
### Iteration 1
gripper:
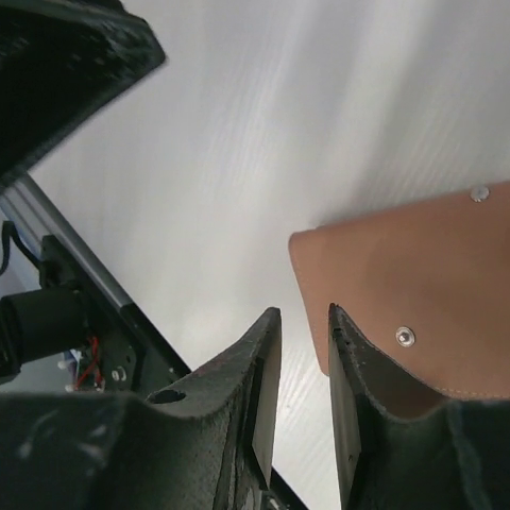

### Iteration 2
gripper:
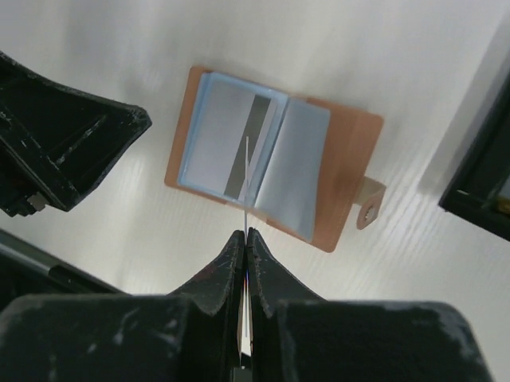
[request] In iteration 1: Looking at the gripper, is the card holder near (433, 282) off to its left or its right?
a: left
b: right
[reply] b
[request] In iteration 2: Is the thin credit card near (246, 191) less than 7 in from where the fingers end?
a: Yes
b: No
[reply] a
